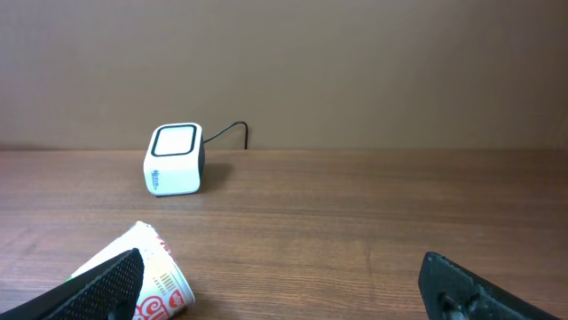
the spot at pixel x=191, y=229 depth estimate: 403 mm.
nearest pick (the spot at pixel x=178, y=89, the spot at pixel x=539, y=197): The spot at pixel x=539, y=197.
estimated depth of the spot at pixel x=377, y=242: 366 mm.
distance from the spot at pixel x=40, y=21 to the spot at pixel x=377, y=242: 743 mm.
